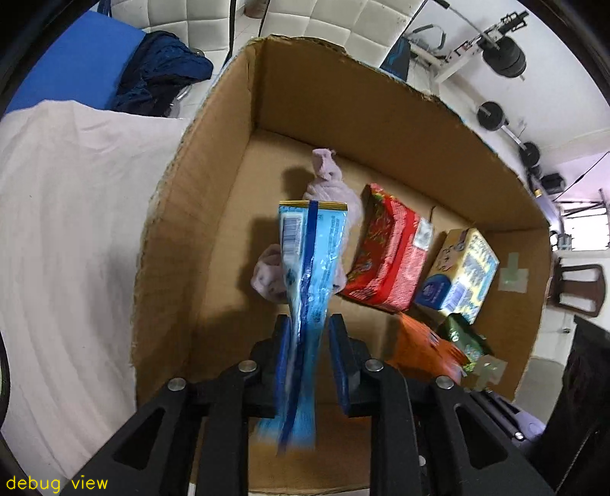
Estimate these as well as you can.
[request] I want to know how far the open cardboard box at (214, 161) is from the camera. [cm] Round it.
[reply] 11
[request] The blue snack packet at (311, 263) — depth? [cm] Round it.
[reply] 13
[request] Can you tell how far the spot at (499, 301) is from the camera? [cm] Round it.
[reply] 21
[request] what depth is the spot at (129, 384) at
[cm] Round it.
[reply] 15
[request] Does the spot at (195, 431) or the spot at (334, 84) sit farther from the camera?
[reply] spot at (334, 84)
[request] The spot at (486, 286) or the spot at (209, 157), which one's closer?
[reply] spot at (209, 157)
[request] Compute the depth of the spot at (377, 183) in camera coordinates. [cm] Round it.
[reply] 21
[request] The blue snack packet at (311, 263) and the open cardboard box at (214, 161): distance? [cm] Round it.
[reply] 8
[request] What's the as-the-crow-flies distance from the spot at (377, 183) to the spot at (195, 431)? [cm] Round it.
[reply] 22
